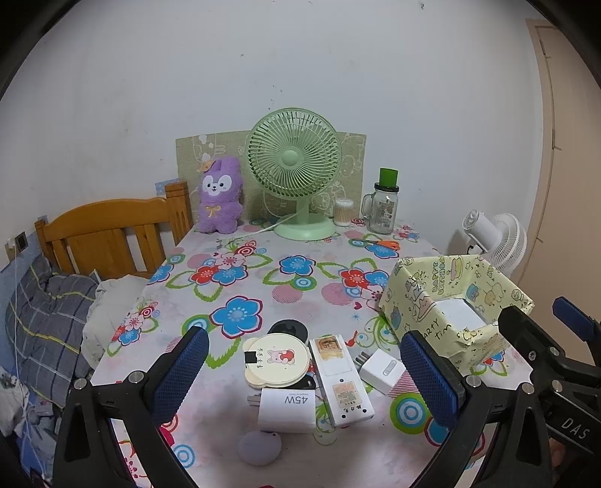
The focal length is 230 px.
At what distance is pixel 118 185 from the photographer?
0.598 meters

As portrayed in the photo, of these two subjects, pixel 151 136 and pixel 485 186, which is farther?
pixel 485 186

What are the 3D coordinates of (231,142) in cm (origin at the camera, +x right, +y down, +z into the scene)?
(-21.4, -36.0, 60.3)

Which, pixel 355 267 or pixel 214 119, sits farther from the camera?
pixel 214 119

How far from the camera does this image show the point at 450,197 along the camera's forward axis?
746 mm

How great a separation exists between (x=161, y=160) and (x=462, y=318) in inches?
35.00

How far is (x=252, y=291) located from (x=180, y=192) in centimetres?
44.5

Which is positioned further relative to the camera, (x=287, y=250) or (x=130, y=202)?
(x=130, y=202)

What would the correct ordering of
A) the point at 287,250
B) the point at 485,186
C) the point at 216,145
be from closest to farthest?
the point at 287,250, the point at 216,145, the point at 485,186

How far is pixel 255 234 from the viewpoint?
618mm

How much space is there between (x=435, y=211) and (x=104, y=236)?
128.1cm

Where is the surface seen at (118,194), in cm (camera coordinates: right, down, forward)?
(-66.7, -24.6, 61.2)

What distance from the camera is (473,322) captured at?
307 millimetres

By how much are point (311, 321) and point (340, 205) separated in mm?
421

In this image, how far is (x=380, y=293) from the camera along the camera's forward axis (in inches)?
15.79

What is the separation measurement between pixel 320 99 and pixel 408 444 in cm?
78.6

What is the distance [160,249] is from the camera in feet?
2.341

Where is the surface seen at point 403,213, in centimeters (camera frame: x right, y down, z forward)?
(36.3, -17.5, 76.8)

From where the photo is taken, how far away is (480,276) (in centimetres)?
32.2

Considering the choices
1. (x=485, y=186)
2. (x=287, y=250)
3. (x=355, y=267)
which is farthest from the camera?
(x=485, y=186)

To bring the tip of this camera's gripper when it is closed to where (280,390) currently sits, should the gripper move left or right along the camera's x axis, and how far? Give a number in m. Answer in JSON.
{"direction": "left", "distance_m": 0.023}

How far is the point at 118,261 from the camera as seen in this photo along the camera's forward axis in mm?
702

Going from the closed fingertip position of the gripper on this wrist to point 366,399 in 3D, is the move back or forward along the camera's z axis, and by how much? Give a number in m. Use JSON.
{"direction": "forward", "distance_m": 0.076}

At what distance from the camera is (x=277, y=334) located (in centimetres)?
27.7

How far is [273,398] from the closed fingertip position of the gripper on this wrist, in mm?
129

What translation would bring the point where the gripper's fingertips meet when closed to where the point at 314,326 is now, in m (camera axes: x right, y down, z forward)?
(0.017, 0.060, 0.200)

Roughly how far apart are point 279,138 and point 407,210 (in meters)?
0.541
